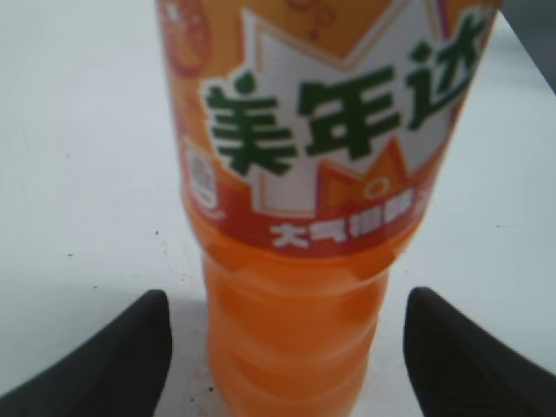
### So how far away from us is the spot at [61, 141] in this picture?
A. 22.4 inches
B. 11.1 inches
B

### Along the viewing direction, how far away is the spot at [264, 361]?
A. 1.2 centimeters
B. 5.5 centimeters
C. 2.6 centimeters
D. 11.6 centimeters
D

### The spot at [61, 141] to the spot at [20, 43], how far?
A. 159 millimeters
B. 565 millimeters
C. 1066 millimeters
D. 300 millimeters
A

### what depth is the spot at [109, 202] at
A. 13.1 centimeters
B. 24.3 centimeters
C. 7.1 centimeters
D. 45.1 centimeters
B

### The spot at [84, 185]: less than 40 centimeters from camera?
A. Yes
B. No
A

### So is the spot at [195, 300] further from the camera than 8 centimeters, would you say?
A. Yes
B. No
A

